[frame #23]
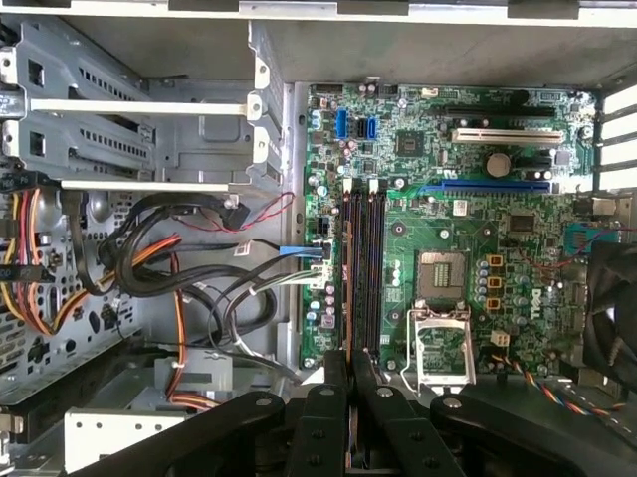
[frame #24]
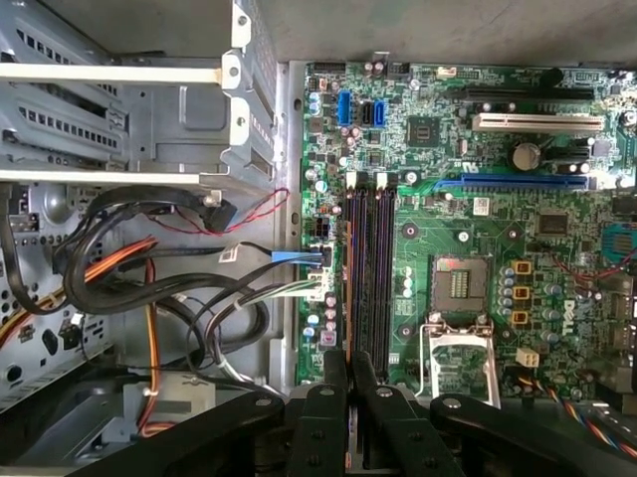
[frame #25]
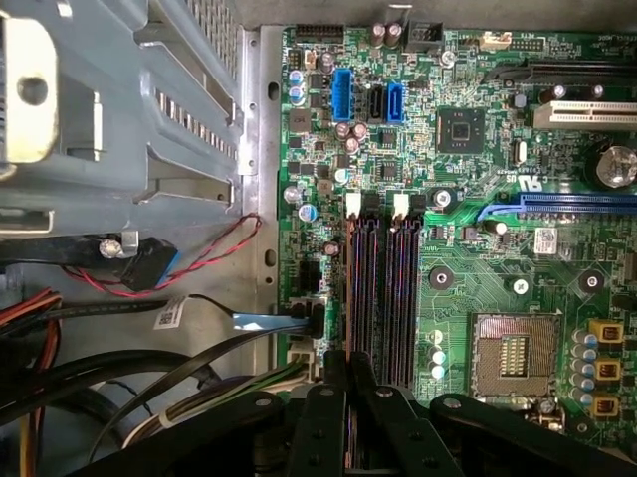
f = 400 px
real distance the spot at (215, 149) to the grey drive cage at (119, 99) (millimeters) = 71
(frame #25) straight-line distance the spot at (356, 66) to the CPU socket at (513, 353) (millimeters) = 159
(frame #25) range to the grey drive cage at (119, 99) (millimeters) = 75
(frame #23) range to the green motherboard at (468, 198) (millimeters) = 330
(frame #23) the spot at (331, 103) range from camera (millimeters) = 322
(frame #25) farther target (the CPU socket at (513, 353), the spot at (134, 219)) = CPU socket at (513, 353)
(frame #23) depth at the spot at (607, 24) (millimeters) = 175
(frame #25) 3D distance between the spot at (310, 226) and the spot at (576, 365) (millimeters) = 148
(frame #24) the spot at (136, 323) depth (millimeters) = 303
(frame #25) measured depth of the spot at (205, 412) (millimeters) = 100
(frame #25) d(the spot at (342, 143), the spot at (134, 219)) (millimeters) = 120
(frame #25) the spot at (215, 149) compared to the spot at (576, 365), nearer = spot at (215, 149)
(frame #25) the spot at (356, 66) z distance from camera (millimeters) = 184
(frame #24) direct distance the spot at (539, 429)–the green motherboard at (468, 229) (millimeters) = 208
